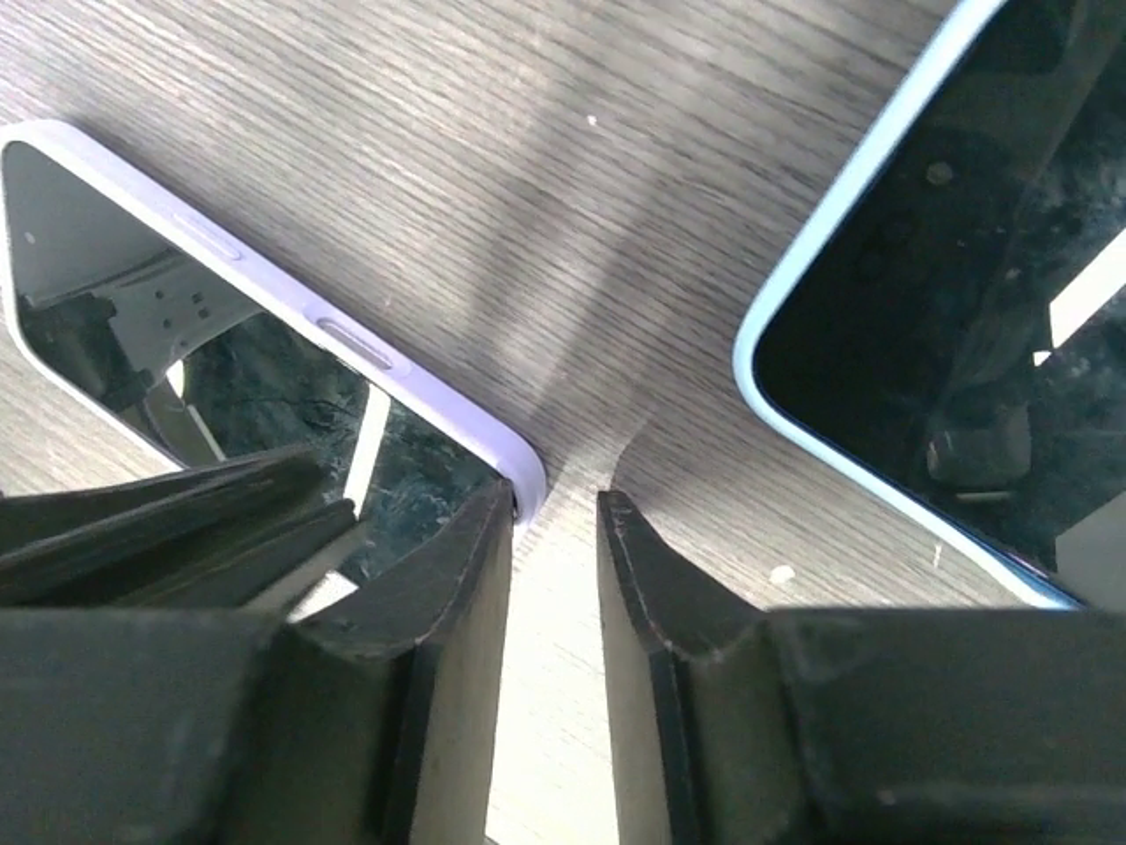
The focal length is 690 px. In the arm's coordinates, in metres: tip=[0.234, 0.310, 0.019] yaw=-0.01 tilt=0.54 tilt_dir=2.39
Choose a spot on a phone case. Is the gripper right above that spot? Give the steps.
Phone case: pixel (463, 421)
Going straight down, the gripper lands at: (565, 487)
Error right in the picture ≈ -0.020 m
Error up in the picture ≈ 0.016 m
Picture right, in the arm's axes = (cos(yaw), sin(yaw)) = (cos(-0.01), sin(-0.01)) = (1.000, -0.010)
Picture up, in the arm's axes = (-sin(yaw), cos(yaw)) = (0.010, 1.000)
Move = error right * picture right + error up * picture up = -0.020 * (1.000, -0.010) + 0.016 * (0.010, 1.000) = (-0.020, 0.016) m
New position = tip + move = (0.234, 0.310) + (-0.020, 0.016) = (0.214, 0.326) m
Length of the move = sqrt((-0.020)^2 + 0.016^2) = 0.026 m
Lined up (within 0.02 m)? 0.026 >= 0.02, so no
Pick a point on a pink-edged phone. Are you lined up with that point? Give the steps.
Pink-edged phone: pixel (169, 330)
Going straight down, the gripper lands at: (565, 487)
Error right in the picture ≈ -0.102 m
Error up in the picture ≈ 0.024 m
Picture right, in the arm's axes = (cos(yaw), sin(yaw)) = (cos(-0.01), sin(-0.01)) = (1.000, -0.010)
Picture up, in the arm's axes = (-sin(yaw), cos(yaw)) = (0.010, 1.000)
Move = error right * picture right + error up * picture up = -0.102 * (1.000, -0.010) + 0.024 * (0.010, 1.000) = (-0.102, 0.025) m
New position = tip + move = (0.234, 0.310) + (-0.102, 0.025) = (0.132, 0.335) m
Length of the move = sqrt((-0.102)^2 + 0.025^2) = 0.105 m
Lined up (within 0.02 m)? 0.105 >= 0.02, so no
